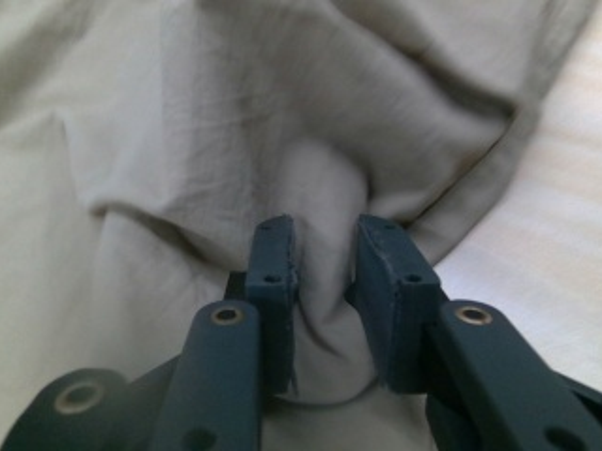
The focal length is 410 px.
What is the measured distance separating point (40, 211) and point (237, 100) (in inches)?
5.08

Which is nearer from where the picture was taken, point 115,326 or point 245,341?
point 245,341

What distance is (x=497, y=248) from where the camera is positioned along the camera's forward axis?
0.129m

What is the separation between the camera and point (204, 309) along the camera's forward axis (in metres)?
0.072

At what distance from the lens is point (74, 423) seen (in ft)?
0.169

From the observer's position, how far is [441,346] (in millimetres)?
68

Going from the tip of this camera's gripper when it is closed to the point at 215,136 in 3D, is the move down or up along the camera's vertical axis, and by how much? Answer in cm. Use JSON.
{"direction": "up", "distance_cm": 2.8}

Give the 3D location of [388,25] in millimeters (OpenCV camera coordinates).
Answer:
(22, -51, 103)

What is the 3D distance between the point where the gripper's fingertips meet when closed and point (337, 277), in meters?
0.009

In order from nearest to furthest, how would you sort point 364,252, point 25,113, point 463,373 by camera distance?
point 463,373
point 364,252
point 25,113

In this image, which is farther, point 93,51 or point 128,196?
point 93,51

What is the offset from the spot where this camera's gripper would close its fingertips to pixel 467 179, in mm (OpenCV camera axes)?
(45, -20, 13)

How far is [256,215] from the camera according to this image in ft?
0.370

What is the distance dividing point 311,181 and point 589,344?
0.089 meters

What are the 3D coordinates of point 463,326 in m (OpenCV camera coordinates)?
(0.027, 0.017, 0.068)

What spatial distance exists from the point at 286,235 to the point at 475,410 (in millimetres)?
53

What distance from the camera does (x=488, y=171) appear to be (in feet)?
0.412

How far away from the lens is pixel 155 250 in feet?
0.405

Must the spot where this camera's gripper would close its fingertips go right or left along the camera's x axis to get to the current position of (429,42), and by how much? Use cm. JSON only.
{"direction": "right", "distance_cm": 2.9}

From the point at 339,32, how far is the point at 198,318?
70mm

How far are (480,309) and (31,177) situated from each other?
197 mm

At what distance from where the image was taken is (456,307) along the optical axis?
0.242 feet

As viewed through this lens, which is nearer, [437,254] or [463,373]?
[463,373]

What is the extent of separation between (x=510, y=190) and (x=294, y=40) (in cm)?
7.9

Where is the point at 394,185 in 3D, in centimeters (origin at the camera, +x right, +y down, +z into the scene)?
(2.8, -1.2, 12.4)

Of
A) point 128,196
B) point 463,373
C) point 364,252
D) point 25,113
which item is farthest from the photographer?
point 25,113

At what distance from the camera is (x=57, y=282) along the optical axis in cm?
15.7
